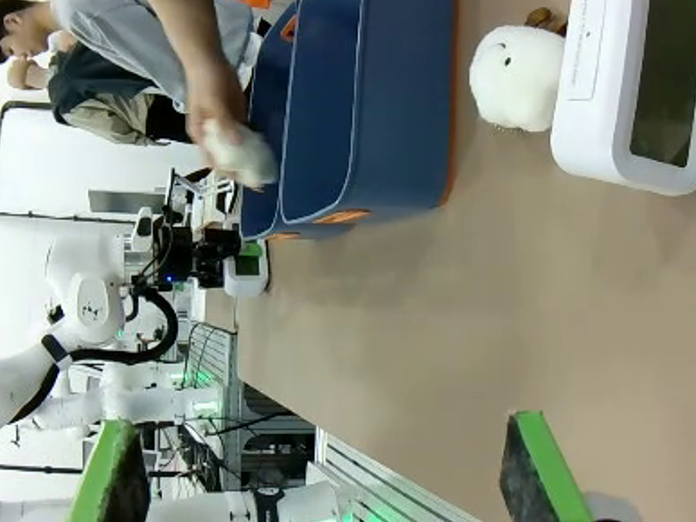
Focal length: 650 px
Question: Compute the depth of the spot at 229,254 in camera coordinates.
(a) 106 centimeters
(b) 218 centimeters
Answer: (a)

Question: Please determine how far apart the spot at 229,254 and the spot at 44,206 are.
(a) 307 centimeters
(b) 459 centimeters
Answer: (b)

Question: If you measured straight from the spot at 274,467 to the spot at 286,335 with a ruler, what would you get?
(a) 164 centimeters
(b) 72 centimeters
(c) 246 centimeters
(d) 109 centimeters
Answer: (a)

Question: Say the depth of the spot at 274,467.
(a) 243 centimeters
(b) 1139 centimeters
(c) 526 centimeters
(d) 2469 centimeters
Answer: (a)

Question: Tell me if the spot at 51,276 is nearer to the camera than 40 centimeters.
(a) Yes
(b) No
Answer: (b)

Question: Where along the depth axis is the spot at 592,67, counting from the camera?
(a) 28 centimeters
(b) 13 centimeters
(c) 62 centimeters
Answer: (a)

